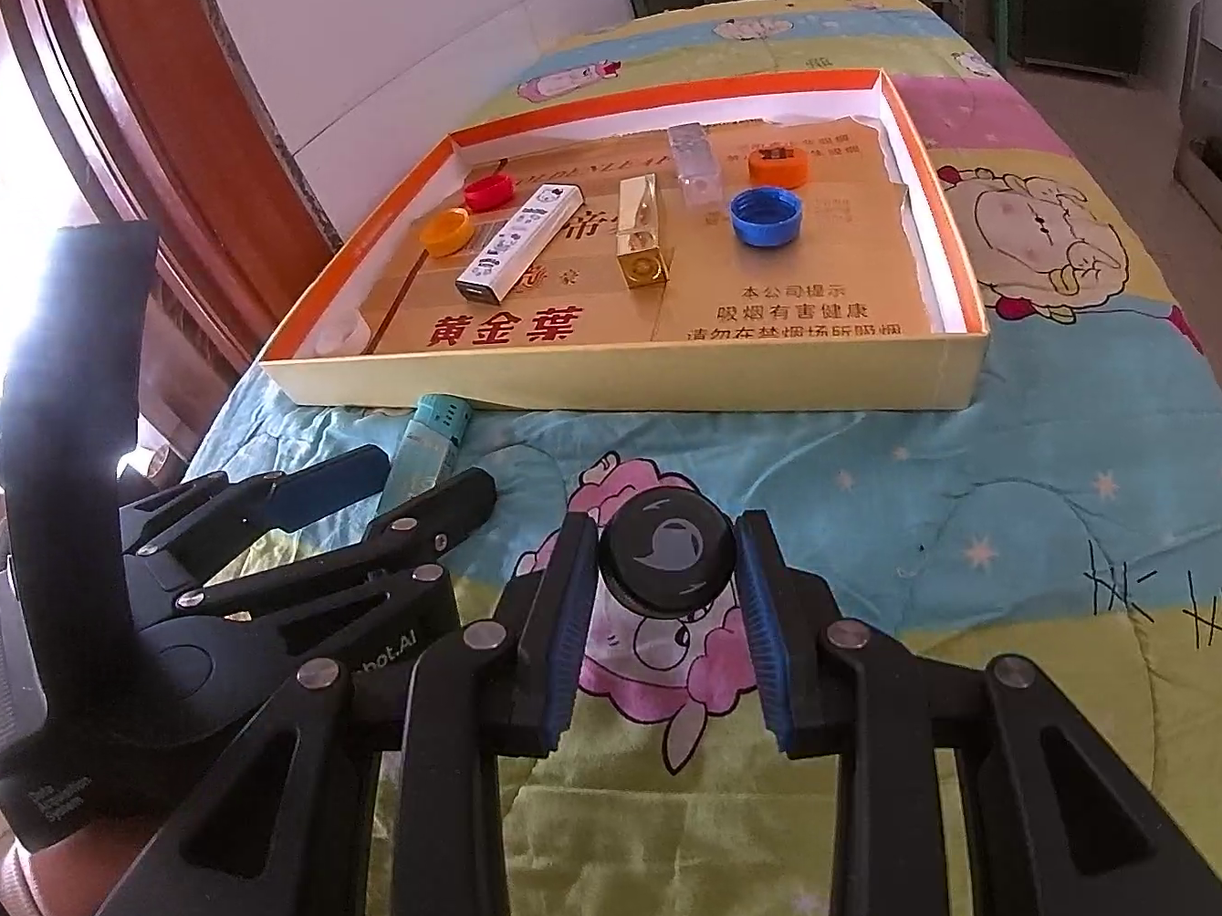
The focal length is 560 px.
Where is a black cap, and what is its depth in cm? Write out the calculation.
Location: (666, 550)
Opposite edges: (626, 606), (708, 500)
Apparent span = √((708 − 626)² + (606 − 500)²) = 134 px
Actual span ≈ 2.8 cm
Depth = focal length × actual span / apparent span = 560 × 2.8 / 134 = 11.7 cm
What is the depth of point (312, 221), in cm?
35.5
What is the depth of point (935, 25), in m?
0.447
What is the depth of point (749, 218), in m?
0.238
